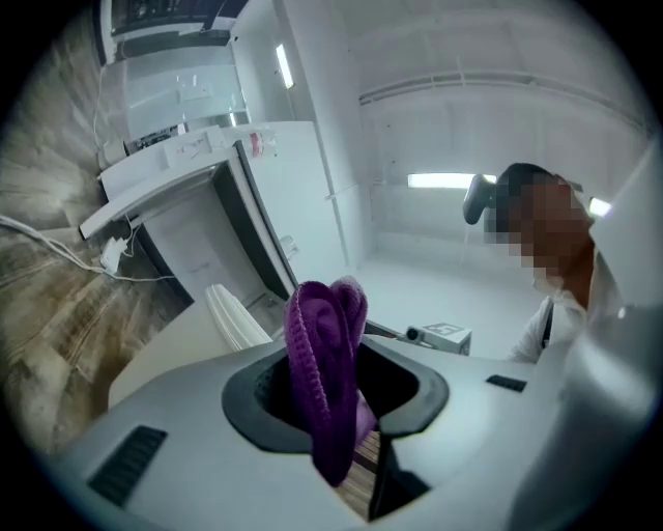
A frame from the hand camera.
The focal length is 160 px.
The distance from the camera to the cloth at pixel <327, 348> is 9cm.
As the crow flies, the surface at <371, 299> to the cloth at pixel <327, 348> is 241cm.
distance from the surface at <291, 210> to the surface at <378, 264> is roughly 200cm
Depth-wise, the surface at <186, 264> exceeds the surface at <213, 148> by 27cm.
